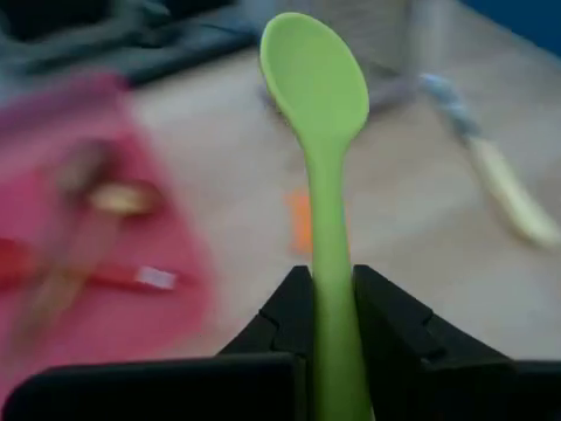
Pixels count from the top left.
How far would I have to move to get from the surface at (498, 302) to the light green plastic spoon seen at (317, 105) in a straight line?
Around 20.0cm.
How far would I have to move to get from the surface at (427, 192) to the surface at (304, 111) in a straight line?
Around 21.0cm.
How far would I have to move to get from the surface at (413, 152) to the surface at (548, 45) in a straight line?
Around 21.8cm.
How far would I have to move to get from the surface at (265, 345) to the surface at (1, 331) in a straight line?
Around 31.8cm.
The surface at (427, 192) and the surface at (498, 302): which is further from the camera?
The surface at (427, 192).
Which is farther from the spot the photo was taken from, the light green plastic spoon seen at (317, 105) or the surface at (548, 45)?
The surface at (548, 45).
depth of the surface at (304, 111)
Around 13.5cm.
Determine whether the surface at (265, 345) or the surface at (413, 152) is closer to the camera.
The surface at (265, 345).
